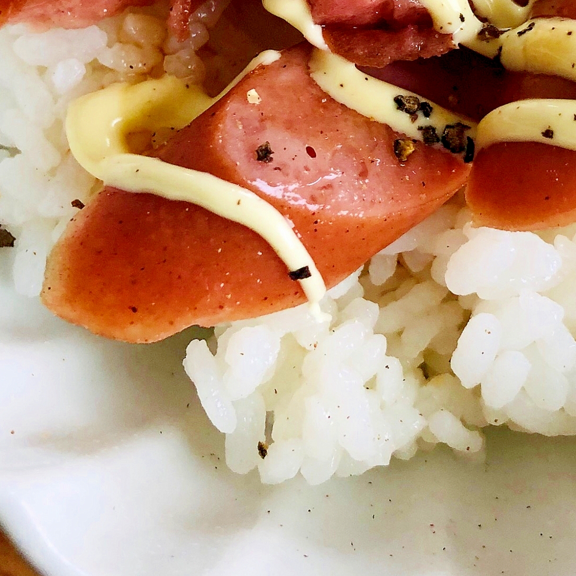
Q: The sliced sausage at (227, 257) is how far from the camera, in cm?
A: approximately 13.3 centimetres
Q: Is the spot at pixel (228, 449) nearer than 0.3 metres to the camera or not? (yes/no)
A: yes
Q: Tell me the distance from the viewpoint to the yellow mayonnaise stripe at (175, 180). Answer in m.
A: approximately 0.133 metres
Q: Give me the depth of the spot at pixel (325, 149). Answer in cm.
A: approximately 13.7 centimetres
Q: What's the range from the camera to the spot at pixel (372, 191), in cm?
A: approximately 13.8 centimetres
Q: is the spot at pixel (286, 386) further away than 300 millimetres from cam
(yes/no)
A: no
